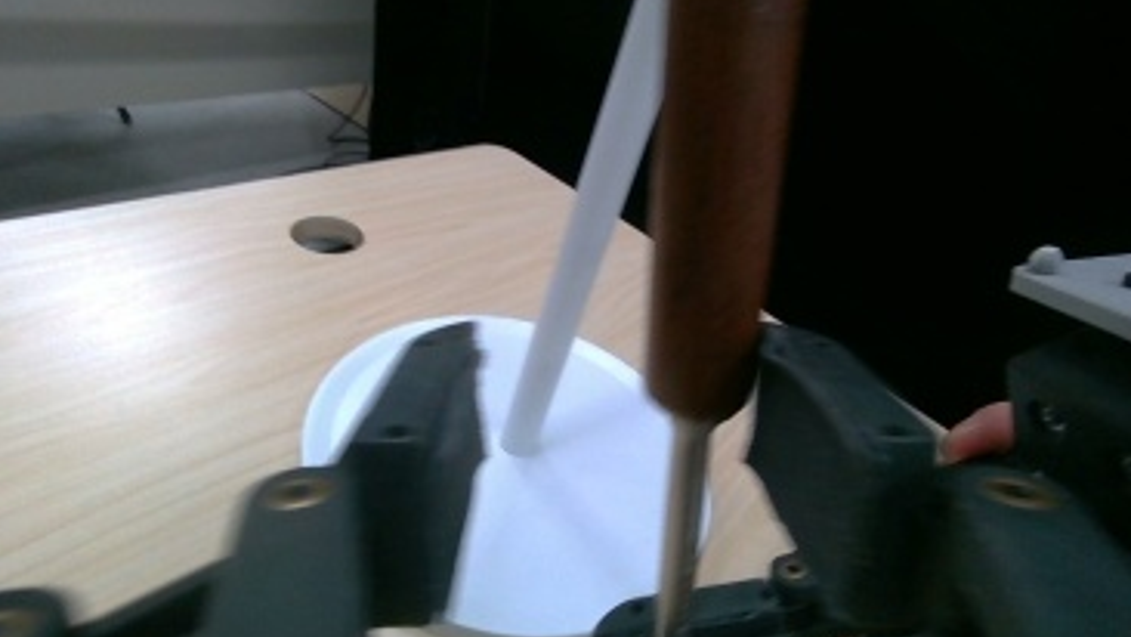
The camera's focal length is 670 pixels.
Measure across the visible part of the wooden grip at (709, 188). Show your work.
Real size ≈ 1.5 cm
Edge pixels: (654, 183), (777, 195)
Size in the image = √((777 - 654)² + (195 - 183)²) = 124 px
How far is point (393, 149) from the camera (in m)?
1.382
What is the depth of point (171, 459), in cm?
29.9
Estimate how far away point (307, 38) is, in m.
1.632
